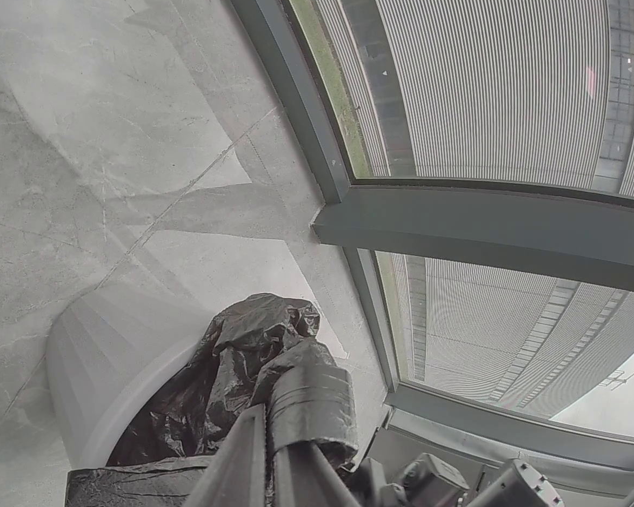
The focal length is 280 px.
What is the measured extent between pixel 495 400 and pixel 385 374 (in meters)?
0.661

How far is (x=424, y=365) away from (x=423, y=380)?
0.805 feet

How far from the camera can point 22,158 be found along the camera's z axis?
17.7 centimetres

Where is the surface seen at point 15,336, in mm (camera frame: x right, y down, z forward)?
(-315, 87, 182)

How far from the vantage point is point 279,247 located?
0.566 metres

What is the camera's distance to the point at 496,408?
4.598 feet

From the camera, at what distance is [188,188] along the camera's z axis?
36.6cm

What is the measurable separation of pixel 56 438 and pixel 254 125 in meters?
0.572

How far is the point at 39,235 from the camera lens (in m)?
0.204

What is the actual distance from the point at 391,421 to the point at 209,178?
2008mm

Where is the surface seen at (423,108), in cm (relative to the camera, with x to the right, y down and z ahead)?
(20.9, -27.4, 49.6)

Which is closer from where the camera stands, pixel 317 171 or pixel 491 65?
pixel 491 65

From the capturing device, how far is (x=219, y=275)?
43.7 centimetres

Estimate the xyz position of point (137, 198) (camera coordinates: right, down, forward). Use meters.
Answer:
(-0.221, -0.072, 0.301)

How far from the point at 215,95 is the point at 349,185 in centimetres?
40.0

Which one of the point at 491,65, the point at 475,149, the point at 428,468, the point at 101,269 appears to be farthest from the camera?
the point at 475,149

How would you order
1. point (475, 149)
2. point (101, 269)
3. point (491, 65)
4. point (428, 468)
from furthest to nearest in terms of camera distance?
1. point (475, 149)
2. point (491, 65)
3. point (101, 269)
4. point (428, 468)

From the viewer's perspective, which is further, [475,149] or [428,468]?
[475,149]

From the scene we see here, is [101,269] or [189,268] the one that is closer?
[101,269]

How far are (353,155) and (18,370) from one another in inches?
28.52

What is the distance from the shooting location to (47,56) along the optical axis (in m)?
0.174

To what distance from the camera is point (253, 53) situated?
0.436 m

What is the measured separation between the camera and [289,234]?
58.9 cm
